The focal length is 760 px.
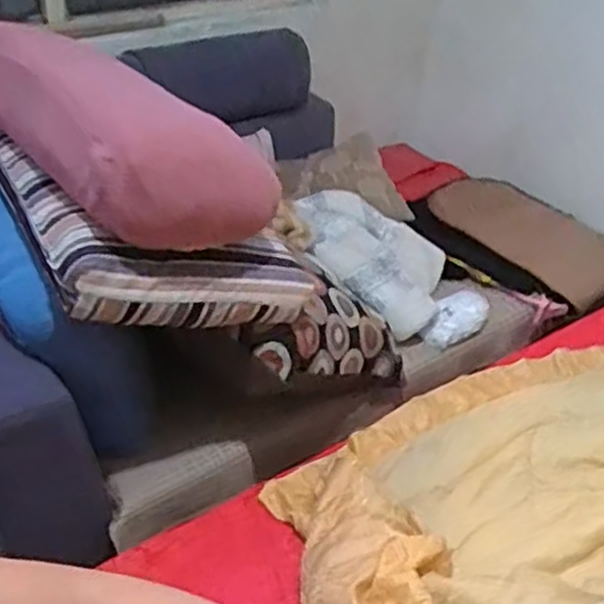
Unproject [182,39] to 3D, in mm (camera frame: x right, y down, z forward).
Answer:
(-350, -762, 2246)

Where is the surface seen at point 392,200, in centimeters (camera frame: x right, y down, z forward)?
(28.9, -32.2, 247.3)

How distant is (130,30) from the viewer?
6.880 ft

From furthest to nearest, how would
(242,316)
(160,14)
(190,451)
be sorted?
(160,14) > (190,451) > (242,316)

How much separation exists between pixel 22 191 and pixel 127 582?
1.10 m

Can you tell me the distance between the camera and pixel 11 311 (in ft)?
4.51

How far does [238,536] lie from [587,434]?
31.34 inches

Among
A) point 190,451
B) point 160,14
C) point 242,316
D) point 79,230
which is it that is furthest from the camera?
point 160,14

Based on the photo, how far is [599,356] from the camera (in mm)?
1947

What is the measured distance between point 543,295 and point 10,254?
1564mm

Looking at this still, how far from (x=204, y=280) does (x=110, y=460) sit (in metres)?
0.53

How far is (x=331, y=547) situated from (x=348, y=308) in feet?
1.97

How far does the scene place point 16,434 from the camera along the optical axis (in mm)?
1328

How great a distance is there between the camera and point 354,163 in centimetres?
250.7

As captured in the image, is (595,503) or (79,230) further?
(595,503)

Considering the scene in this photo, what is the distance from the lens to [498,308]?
226.3cm

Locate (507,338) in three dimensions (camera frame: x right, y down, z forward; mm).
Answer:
(596, 106, 2244)

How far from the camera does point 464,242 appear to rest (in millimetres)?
2461

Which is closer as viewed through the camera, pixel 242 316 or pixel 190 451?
pixel 242 316

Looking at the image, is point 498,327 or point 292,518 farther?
point 498,327

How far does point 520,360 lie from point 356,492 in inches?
29.21

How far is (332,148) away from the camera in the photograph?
2598 mm

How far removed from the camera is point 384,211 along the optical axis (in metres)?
2.45
